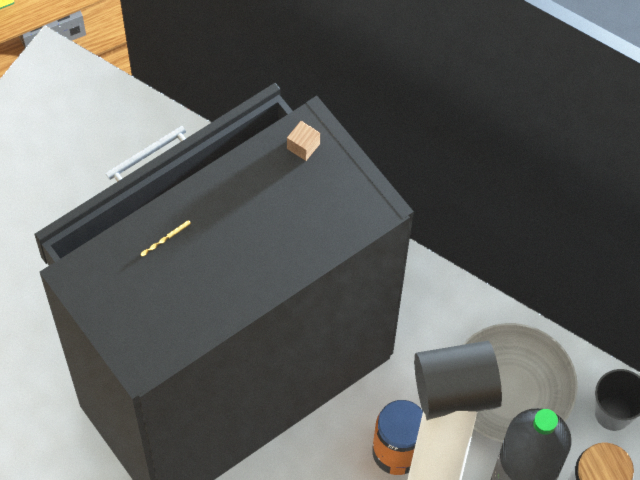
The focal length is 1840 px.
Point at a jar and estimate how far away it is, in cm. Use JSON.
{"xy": [396, 436], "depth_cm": 256.8}
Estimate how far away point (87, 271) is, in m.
2.275
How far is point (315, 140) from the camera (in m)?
2.328
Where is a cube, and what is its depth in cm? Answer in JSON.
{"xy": [303, 140], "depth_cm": 232.2}
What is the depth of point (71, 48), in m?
2.978
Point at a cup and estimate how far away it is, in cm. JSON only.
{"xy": [617, 399], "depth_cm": 273.5}
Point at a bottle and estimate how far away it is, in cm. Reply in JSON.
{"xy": [533, 447], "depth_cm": 242.6}
